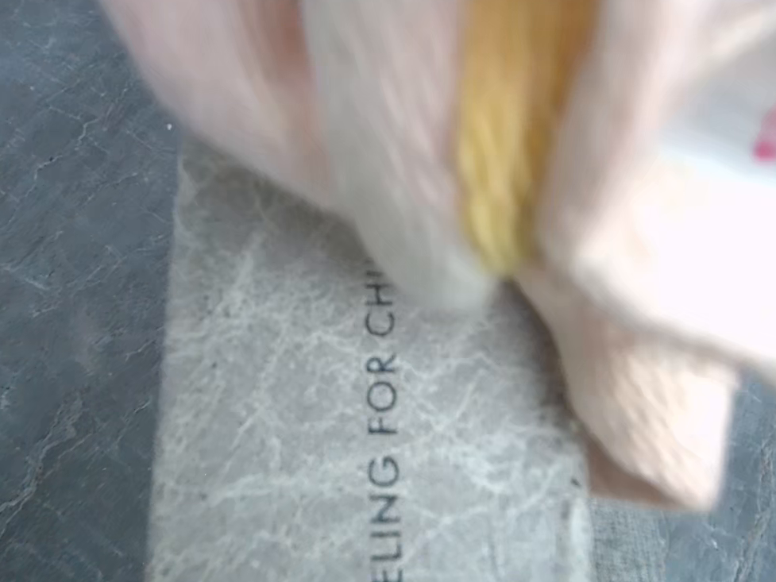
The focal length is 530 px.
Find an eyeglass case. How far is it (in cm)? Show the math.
Position in the image: (360, 495)
Edge pixels: (153, 473), (584, 473)
Size in the image = 584 - 153 = 431 px
Actual size ~ 6.2 cm
Distance from the camera = focal length * actual size / size in the image = 530 * 6.2 / 431 = 7.6 cm
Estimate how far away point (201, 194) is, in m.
0.082
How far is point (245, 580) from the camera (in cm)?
7.3
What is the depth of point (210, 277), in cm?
8.1
